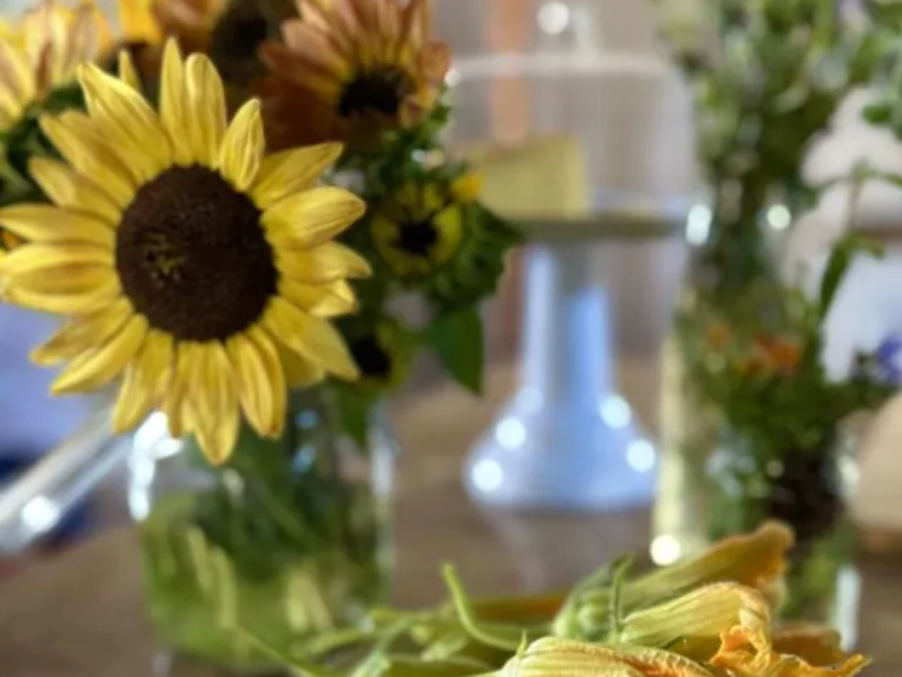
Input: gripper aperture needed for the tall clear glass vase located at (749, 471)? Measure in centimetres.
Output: Approximately 10.7 centimeters.
